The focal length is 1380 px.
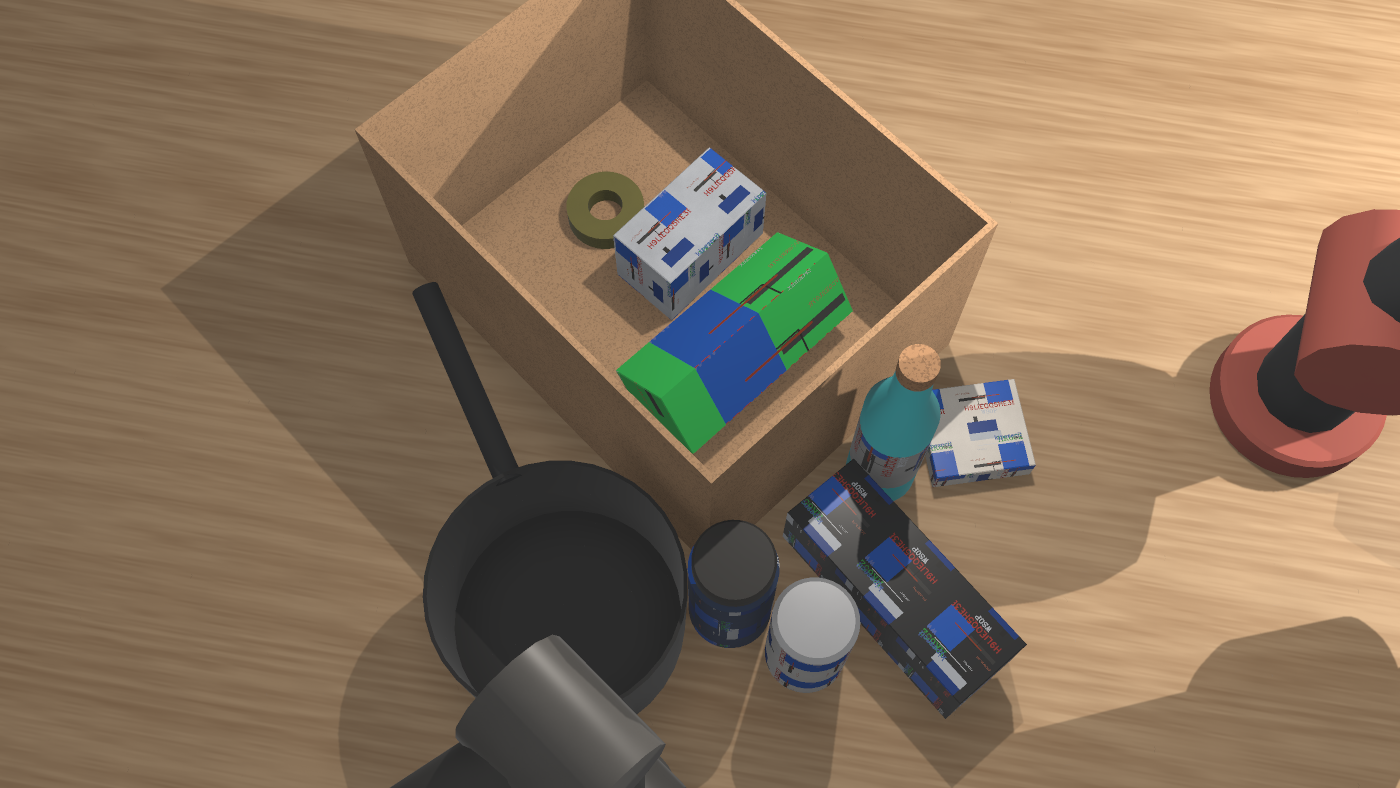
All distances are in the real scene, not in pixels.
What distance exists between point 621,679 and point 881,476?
0.269 m

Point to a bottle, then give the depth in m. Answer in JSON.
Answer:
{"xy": [899, 422], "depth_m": 1.040}

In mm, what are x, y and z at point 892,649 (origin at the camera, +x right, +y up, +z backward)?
(155, -206, -1115)

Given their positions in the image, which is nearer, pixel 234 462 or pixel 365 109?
pixel 234 462

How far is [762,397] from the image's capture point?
48.12 inches

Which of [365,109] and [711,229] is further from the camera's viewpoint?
[365,109]

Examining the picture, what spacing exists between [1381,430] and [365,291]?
35.49 inches

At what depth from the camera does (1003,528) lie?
46.46 inches

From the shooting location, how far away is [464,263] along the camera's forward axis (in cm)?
109.5

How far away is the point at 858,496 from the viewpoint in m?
1.118

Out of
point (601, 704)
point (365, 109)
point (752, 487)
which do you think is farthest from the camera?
point (365, 109)

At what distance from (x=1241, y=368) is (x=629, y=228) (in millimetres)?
545

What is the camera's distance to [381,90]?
4.423ft

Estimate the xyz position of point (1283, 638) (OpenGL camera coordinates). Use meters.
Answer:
(0.483, -0.202, -1.144)

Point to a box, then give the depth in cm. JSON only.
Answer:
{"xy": [737, 339], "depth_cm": 114.5}

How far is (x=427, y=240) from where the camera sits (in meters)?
1.145

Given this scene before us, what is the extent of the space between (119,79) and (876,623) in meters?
0.897

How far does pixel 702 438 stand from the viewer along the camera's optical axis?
116.1 cm

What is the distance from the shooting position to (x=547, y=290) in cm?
126.2
